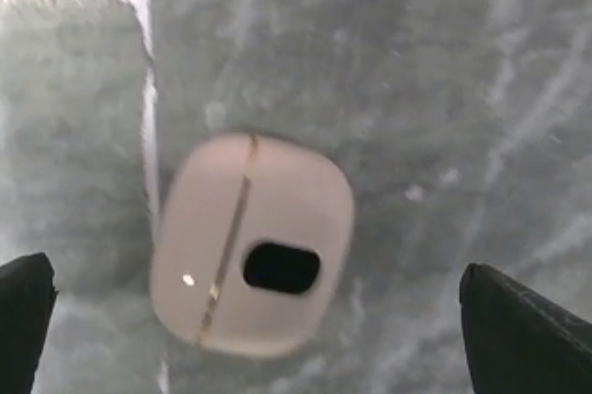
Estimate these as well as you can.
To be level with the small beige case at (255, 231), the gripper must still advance 0.6 in.
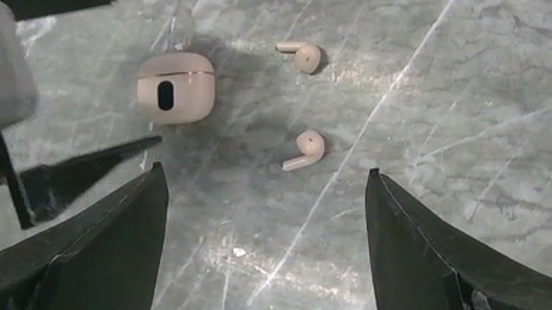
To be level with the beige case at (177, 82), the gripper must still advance 6.2 in.
